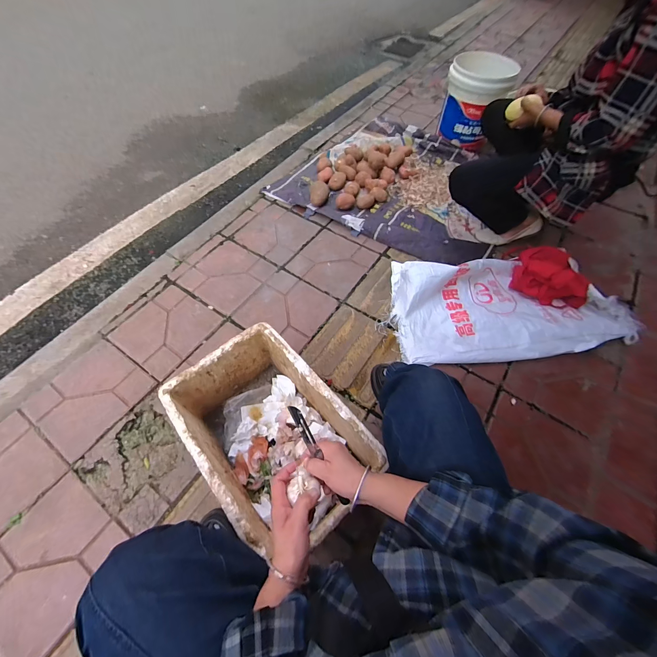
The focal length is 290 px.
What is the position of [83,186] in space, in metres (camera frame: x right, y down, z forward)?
(-1.259, -0.728, 1.511)

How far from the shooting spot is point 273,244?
4.203 feet

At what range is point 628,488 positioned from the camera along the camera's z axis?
0.822 meters

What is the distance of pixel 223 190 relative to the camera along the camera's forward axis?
1552 mm

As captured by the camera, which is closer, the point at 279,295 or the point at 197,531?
the point at 197,531

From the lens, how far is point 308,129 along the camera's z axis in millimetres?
1888

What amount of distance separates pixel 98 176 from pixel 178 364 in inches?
50.86

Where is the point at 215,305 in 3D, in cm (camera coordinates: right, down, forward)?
(-42.6, -8.6, 111.5)

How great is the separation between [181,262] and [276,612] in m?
1.203

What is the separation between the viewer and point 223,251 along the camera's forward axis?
125.7cm

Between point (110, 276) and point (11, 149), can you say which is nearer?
point (110, 276)

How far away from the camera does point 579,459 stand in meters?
0.860

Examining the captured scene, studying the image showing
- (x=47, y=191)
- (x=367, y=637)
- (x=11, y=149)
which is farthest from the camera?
(x=11, y=149)

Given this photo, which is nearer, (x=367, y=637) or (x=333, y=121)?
(x=367, y=637)

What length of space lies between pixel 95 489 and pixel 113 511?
8.5 cm

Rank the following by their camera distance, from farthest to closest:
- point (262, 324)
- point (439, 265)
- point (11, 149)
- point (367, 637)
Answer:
point (11, 149)
point (439, 265)
point (262, 324)
point (367, 637)

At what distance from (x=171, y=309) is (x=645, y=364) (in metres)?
1.663

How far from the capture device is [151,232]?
138.4cm

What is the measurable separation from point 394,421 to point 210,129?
2.081 meters

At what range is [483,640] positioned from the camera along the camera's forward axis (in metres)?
0.209

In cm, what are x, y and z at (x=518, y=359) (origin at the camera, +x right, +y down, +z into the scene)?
(64.9, 10.6, 100.8)

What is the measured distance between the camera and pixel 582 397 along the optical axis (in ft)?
3.119

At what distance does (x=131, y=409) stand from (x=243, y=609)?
30.11 inches
